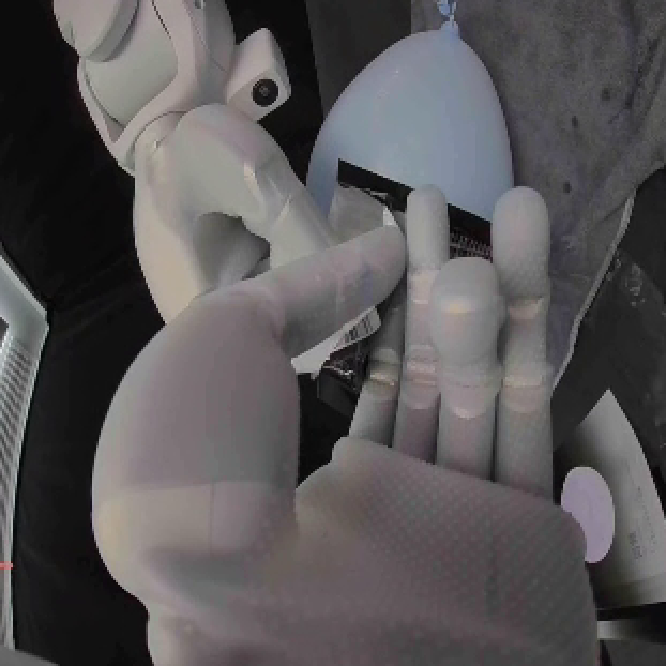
The actual distance between the point at (572,123) and the point at (97,285) is close to 62.3 inches.
The actual distance between the point at (547,170) and the point at (579,467) is close to 9.7 inches.
The actual distance between the point at (585,198) and the point at (525,174) is close to 2.4 inches.
Of the two, the point at (585,198) and the point at (579,467), the one nearest the camera is the point at (585,198).
The point at (572,123) is at a depth of 5.4 inches.
